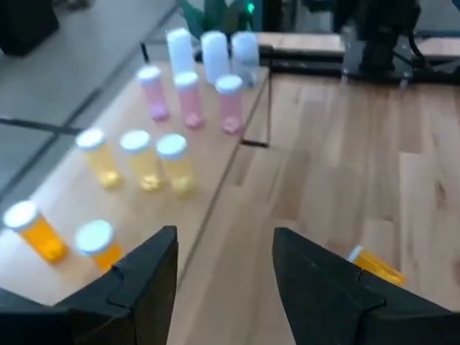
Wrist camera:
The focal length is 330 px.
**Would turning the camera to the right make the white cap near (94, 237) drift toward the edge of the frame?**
yes

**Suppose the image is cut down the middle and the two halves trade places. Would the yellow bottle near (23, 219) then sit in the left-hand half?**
no

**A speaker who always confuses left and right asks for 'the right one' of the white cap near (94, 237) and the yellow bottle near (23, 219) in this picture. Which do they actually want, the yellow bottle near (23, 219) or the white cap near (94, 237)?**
the yellow bottle

